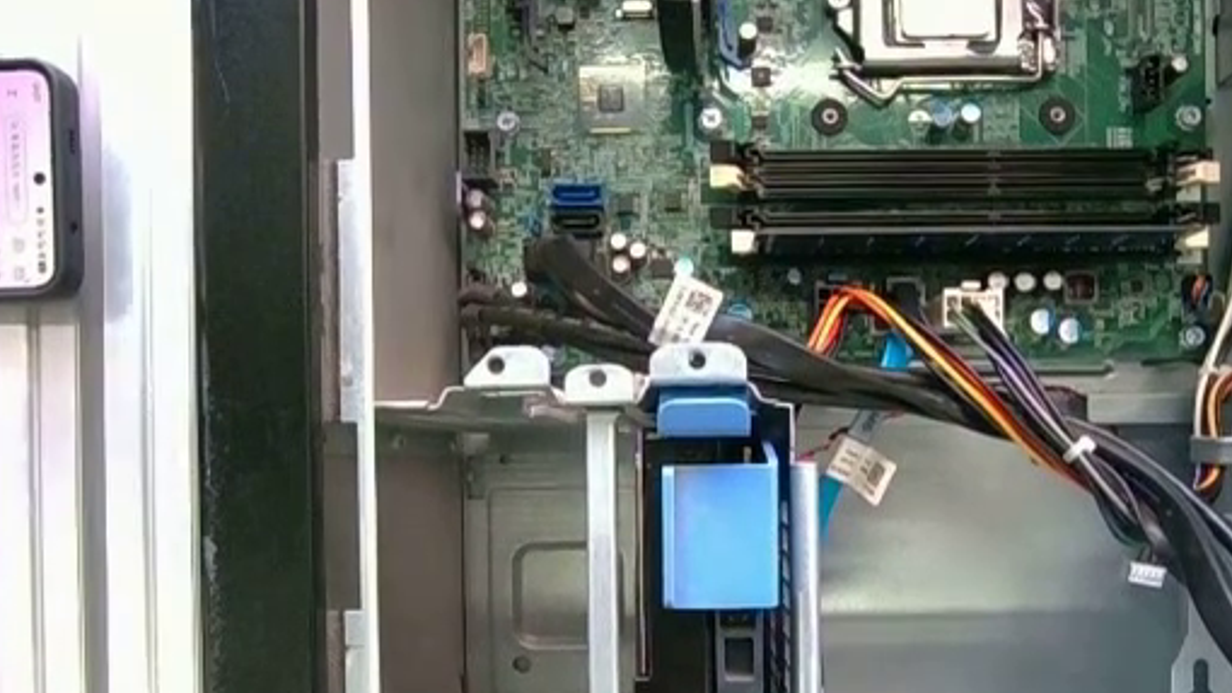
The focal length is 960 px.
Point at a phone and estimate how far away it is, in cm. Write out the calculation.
Pixel: (13, 223)
Endpoints: (12, 61), (12, 298)
Size in pixels = 298 - 61 = 237 px
Real size: about 7.9 cm
Distance from the camera = focal length * real size / size in pixels = 960 * 7.9 / 237 = 32.0 cm
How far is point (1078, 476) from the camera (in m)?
0.261
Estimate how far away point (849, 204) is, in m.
0.309
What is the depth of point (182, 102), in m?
0.328
